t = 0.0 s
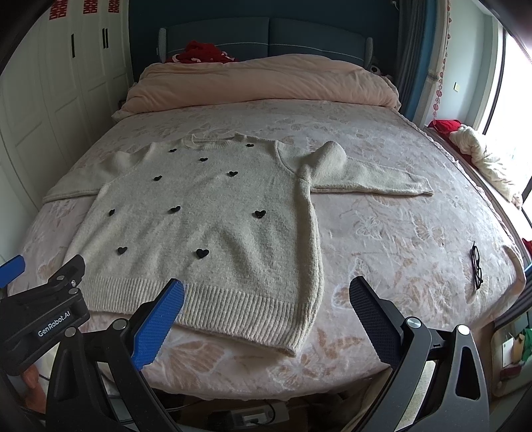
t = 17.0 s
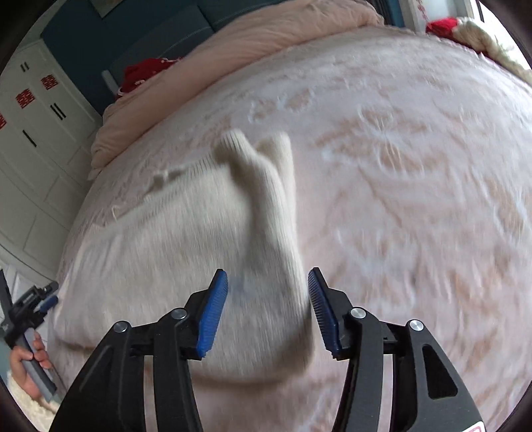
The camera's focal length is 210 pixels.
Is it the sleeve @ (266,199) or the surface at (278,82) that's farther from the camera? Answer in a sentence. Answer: The surface at (278,82) is the farther one.
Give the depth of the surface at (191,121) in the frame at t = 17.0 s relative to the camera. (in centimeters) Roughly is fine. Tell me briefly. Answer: Around 45 centimetres.
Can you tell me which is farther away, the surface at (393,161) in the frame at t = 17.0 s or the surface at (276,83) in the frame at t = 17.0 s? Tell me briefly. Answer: the surface at (276,83) in the frame at t = 17.0 s
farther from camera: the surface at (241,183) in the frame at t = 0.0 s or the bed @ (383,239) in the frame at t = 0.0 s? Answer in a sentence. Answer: The surface at (241,183) in the frame at t = 0.0 s is the farther one.
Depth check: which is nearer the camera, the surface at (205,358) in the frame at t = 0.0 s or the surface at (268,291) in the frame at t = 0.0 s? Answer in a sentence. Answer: It's the surface at (205,358) in the frame at t = 0.0 s.
